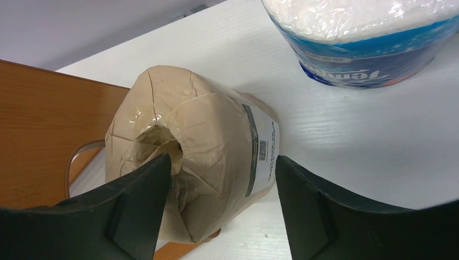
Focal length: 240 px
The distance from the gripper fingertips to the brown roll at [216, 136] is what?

1.1 inches

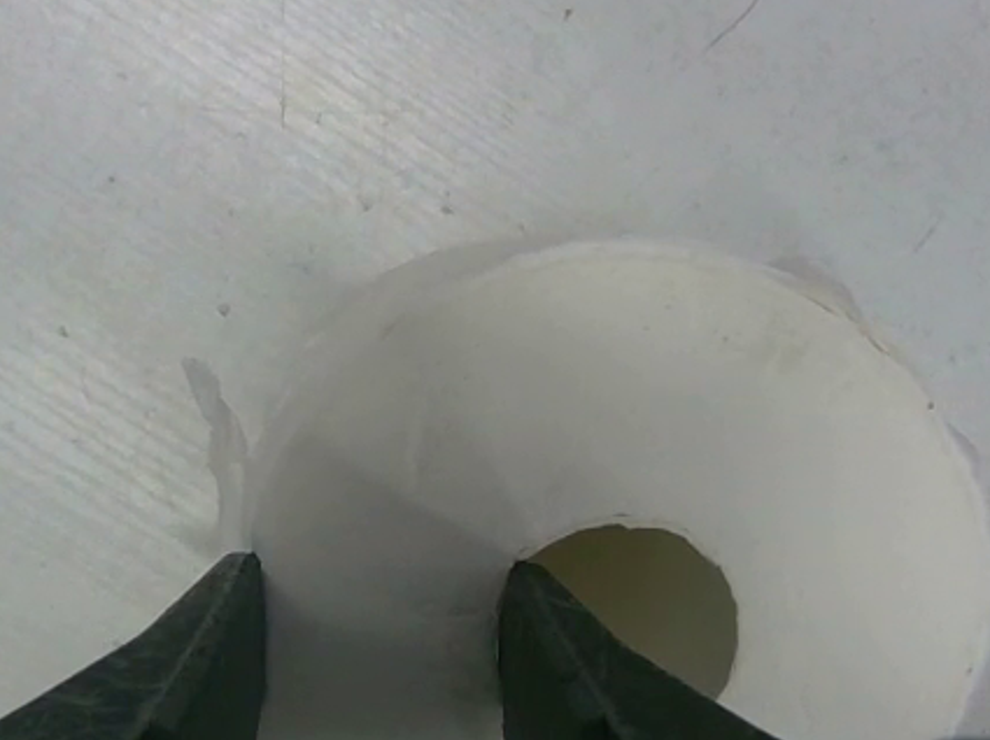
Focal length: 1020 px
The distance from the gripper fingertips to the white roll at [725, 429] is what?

2.1 inches

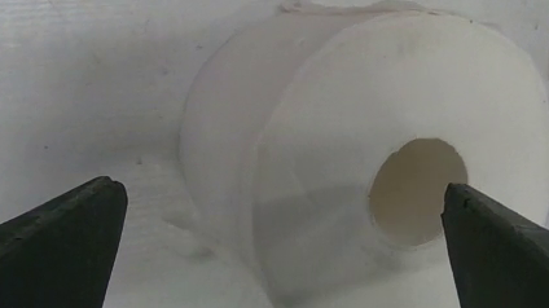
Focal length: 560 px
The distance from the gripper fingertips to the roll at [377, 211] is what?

1.4 inches

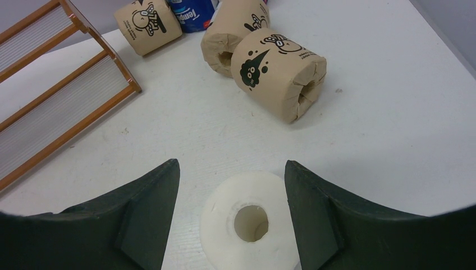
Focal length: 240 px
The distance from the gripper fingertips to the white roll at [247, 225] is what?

5.1 inches

